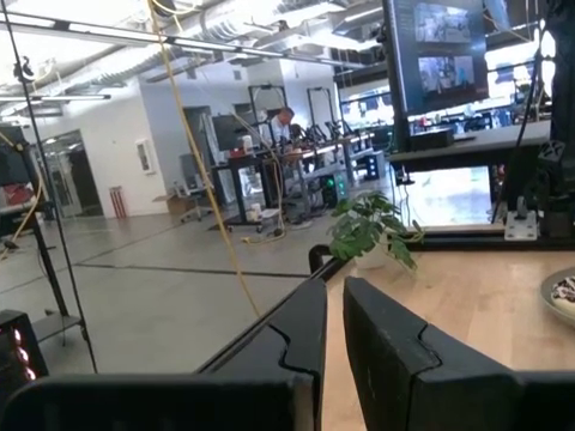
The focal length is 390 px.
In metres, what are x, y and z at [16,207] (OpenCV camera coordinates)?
(-1.695, -0.049, 2.436)

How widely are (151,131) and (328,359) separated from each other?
18.036 feet

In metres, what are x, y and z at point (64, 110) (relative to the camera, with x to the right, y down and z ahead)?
(-3.061, -1.438, 5.351)

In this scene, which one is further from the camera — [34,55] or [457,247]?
[34,55]

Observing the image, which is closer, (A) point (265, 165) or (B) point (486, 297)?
(B) point (486, 297)

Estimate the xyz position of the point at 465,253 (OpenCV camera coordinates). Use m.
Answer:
(0.319, 0.068, 0.687)

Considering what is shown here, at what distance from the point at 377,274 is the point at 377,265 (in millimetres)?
17

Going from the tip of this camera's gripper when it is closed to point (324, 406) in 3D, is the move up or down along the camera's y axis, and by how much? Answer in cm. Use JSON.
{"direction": "down", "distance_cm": 17.1}

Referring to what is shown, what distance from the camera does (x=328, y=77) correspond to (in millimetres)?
5202

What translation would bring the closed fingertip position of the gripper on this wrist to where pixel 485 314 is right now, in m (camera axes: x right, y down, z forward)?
(0.241, 0.106, 0.378)

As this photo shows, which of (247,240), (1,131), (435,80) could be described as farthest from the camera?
(247,240)

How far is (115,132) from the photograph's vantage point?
214.00 inches

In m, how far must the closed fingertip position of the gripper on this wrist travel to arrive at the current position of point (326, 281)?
0.596

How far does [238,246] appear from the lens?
397.5 centimetres

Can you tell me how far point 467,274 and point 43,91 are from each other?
19.267ft

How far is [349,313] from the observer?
93 mm

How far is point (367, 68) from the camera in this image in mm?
4848

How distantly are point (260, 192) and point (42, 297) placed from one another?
240.5cm

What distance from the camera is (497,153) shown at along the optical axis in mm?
1014

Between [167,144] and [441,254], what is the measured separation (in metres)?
5.300

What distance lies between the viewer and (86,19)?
4.168m

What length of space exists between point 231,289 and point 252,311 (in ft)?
1.504

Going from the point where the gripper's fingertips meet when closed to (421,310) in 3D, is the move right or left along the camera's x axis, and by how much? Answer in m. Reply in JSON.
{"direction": "right", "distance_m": 0.172}

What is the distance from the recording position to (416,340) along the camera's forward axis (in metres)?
0.066

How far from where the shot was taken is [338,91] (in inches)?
194.49

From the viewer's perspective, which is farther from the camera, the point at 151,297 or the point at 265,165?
the point at 265,165

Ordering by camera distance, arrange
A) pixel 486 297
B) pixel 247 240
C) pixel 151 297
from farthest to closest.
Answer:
pixel 247 240 → pixel 151 297 → pixel 486 297
